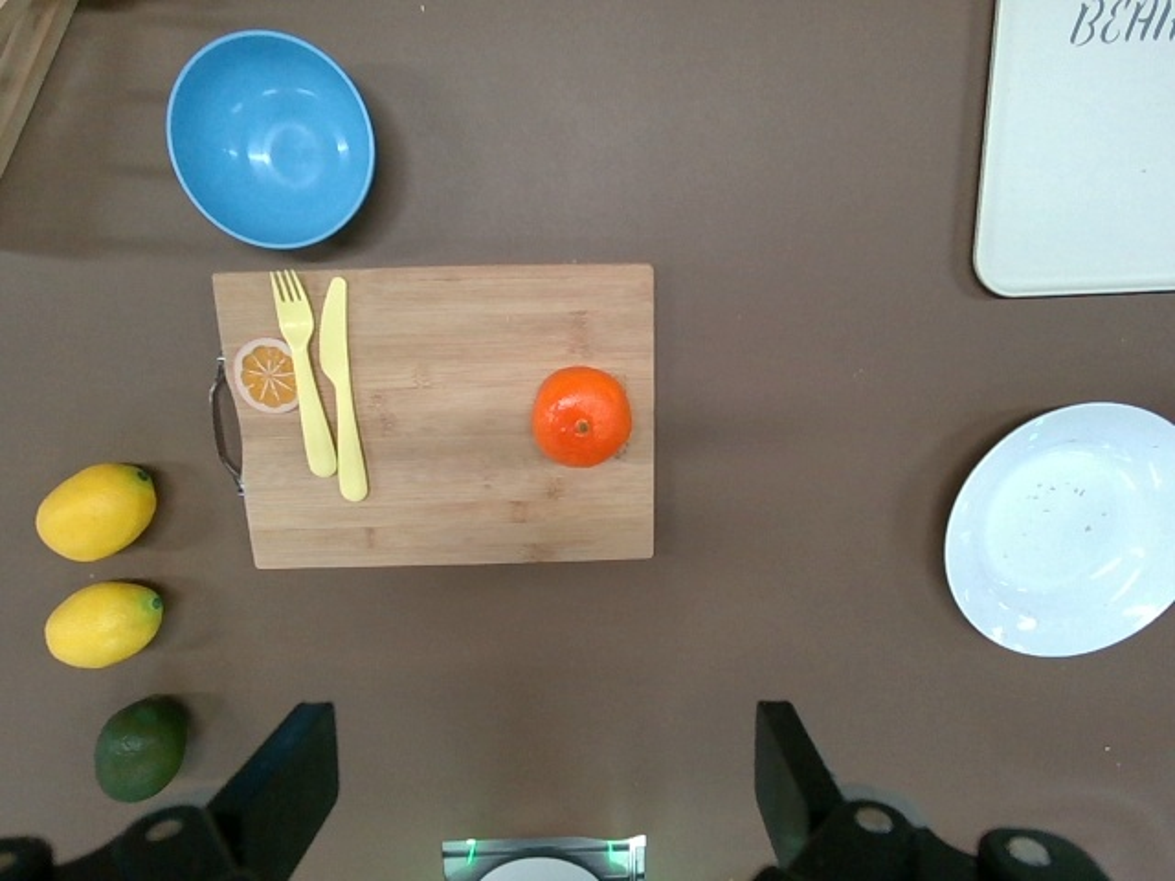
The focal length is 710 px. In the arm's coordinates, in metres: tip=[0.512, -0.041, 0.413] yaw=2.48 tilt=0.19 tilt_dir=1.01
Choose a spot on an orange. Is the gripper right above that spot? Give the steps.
Orange: pixel (582, 415)
Where the gripper would land: (568, 399)
Error right in the image ≈ 0.010 m
Error up in the image ≈ -0.011 m
Image right, in the arm's axes = (cos(yaw), sin(yaw)) = (cos(2.48), sin(2.48)) = (-0.789, 0.614)
Image up, in the arm's axes = (-sin(yaw), cos(yaw)) = (-0.614, -0.789)
Move = error right × image right + error up × image up = 0.010 × (-0.789, 0.614) + (-0.011) × (-0.614, -0.789) = (-0.001, 0.015) m
Goal = tip + move = (0.512, -0.041) + (-0.001, 0.015) = (0.511, -0.026) m
Length of the move = √((-0.001)² + 0.015²) = 0.015 m
Lined up (within 0.02 m)? 0.015 < 0.02, so yes
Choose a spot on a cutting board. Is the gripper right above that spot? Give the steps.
Cutting board: pixel (434, 415)
Where the gripper would land: (568, 399)
Error right in the image ≈ -0.105 m
Error up in the image ≈ -0.022 m
Image right, in the arm's axes = (cos(yaw), sin(yaw)) = (cos(2.48), sin(2.48)) = (-0.789, 0.614)
Image up, in the arm's axes = (-sin(yaw), cos(yaw)) = (-0.614, -0.789)
Move = error right × image right + error up × image up = -0.105 × (-0.789, 0.614) + (-0.022) × (-0.614, -0.789) = (0.096, -0.047) m
Goal = tip + move = (0.512, -0.041) + (0.096, -0.047) = (0.608, -0.088) m
Length of the move = √(0.096² + (-0.047)²) = 0.107 m
Lined up (within 0.02 m)? 0.107 ≥ 0.02, so no
